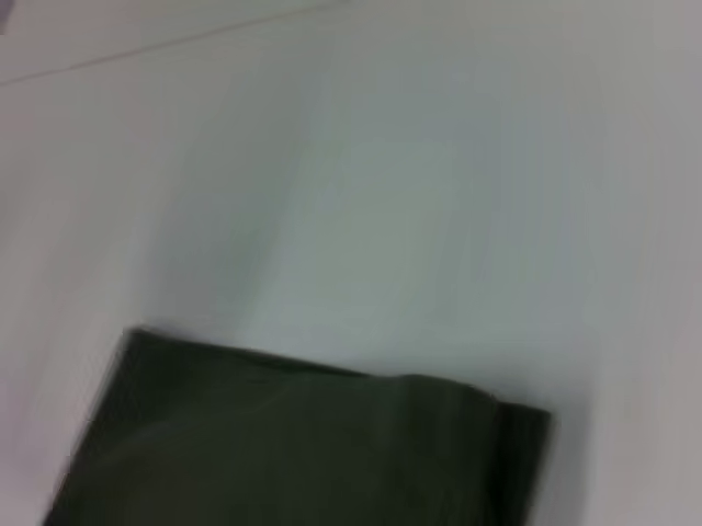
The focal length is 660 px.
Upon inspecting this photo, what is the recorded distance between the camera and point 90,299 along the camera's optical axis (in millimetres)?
465

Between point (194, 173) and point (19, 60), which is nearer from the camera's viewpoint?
point (194, 173)

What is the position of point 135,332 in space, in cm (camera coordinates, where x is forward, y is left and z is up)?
(40.9, 13.6, -4.1)

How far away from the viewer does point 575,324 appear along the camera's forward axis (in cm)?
26.1

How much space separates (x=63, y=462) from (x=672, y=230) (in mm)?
355

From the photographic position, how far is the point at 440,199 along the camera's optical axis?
0.323 metres

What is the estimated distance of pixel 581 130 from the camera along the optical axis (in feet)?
0.969

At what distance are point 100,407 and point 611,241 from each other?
0.983 ft

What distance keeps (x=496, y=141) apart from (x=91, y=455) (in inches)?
11.12

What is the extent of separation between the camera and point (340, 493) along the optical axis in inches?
10.84

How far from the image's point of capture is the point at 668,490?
0.728 feet

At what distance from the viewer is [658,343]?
24.1cm

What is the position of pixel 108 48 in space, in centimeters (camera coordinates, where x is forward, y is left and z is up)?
(60.7, 22.6, 19.6)

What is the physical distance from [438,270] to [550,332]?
0.063m

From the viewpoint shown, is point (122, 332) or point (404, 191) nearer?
point (404, 191)

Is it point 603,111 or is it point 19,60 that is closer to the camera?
point 603,111

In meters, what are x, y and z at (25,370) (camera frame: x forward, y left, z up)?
(0.479, 0.237, -0.075)

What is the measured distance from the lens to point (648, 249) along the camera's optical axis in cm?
25.7

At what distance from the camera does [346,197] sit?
35.9cm

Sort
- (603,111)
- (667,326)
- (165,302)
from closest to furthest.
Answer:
(667,326) < (603,111) < (165,302)

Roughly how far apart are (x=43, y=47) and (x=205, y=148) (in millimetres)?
357

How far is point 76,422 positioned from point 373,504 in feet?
0.753

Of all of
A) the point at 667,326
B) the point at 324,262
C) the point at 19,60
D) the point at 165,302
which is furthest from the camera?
the point at 19,60
